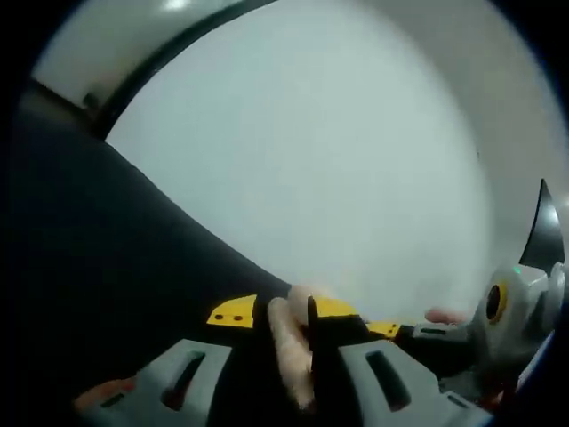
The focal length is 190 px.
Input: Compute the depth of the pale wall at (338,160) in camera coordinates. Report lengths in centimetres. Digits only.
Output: 54.7
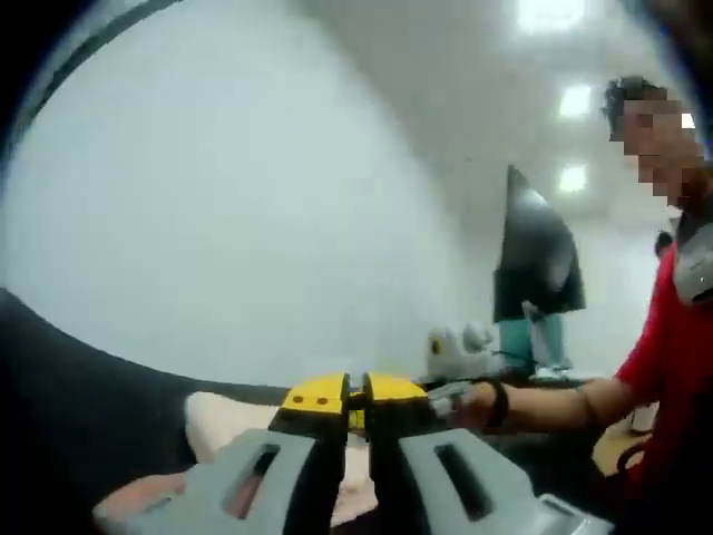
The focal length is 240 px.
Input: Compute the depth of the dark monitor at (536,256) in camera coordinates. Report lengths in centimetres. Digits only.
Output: 66.0
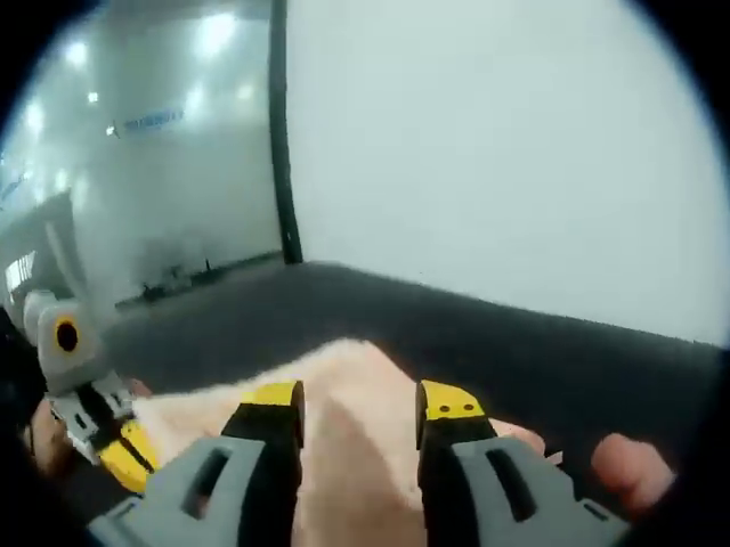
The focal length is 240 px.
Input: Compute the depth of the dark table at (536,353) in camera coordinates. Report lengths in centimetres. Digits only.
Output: 20.9
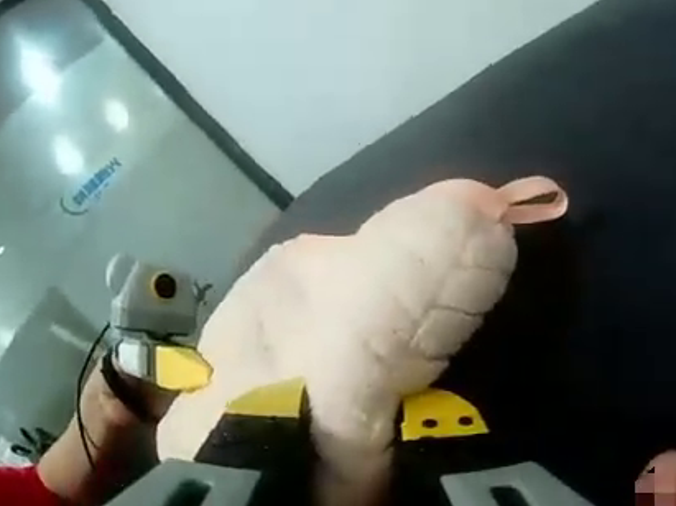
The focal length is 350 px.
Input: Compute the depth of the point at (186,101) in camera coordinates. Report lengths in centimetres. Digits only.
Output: 106.4
